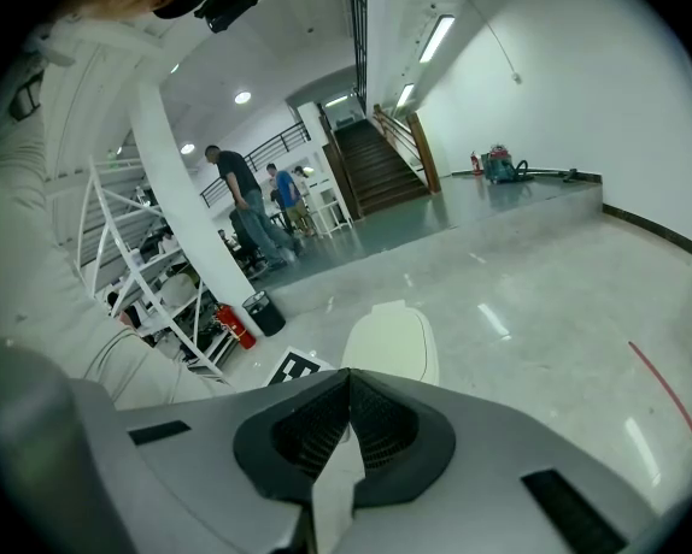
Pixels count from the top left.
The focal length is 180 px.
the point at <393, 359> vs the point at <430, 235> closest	The point at <393, 359>.
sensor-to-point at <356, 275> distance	1.3 metres.
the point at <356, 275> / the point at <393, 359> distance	1.0 metres.
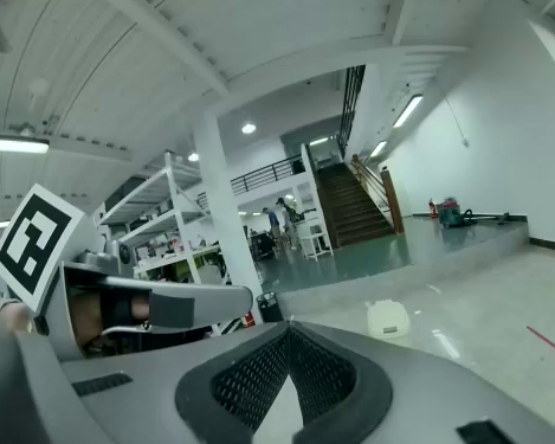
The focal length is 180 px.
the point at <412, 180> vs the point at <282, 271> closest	The point at <282, 271>.
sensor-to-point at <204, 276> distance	1.7 metres.
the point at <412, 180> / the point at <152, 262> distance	5.6 metres.
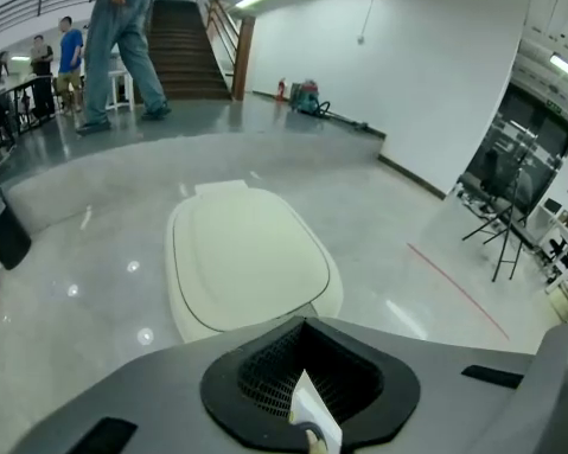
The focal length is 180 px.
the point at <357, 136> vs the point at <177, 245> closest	The point at <177, 245>.
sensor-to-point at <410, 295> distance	0.6 metres.
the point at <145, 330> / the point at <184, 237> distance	0.5 metres.
